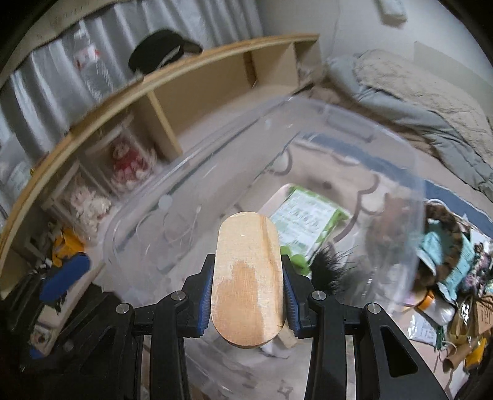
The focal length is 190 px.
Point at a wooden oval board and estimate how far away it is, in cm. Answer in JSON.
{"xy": [248, 286], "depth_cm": 9.2}
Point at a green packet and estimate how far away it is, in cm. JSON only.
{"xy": [305, 221], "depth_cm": 30.7}
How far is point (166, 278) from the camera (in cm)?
32.2
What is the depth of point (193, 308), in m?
0.07
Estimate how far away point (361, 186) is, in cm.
39.9
